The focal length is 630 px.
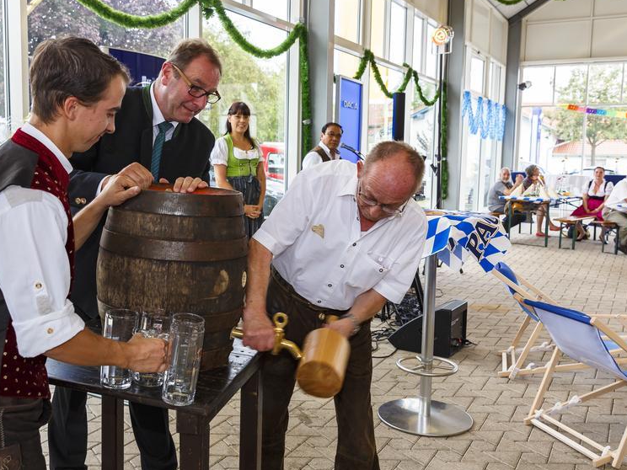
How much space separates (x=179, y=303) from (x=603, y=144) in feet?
51.4

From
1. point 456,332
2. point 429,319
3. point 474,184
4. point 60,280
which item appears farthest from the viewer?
point 474,184

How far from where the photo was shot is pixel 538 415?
3.46 m

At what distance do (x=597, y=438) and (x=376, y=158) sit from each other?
7.41 feet

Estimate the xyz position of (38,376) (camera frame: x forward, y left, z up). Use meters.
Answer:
(1.33, 0.59, -0.31)

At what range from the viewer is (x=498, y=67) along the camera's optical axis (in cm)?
1570

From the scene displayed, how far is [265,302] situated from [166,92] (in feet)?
2.55

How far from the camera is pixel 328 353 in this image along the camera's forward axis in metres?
1.50

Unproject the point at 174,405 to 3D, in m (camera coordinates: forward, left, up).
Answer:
(1.38, 0.31, -0.38)

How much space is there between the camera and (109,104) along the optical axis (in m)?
1.31

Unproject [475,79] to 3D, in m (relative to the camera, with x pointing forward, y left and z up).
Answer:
(14.15, -3.58, 3.45)

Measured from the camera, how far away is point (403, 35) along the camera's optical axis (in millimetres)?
10559

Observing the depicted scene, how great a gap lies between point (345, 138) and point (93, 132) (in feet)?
23.4

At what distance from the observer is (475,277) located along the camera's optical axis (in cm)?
790

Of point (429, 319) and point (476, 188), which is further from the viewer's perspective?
point (476, 188)

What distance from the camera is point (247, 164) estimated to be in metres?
5.14

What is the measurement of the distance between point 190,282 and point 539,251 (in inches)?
370

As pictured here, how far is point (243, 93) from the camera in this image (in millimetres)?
6515

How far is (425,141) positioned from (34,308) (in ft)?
38.0

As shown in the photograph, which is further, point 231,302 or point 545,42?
point 545,42

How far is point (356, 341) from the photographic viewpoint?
2.24 meters

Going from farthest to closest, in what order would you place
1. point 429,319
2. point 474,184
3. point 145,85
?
point 474,184 > point 429,319 > point 145,85

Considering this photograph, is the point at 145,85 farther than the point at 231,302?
Yes
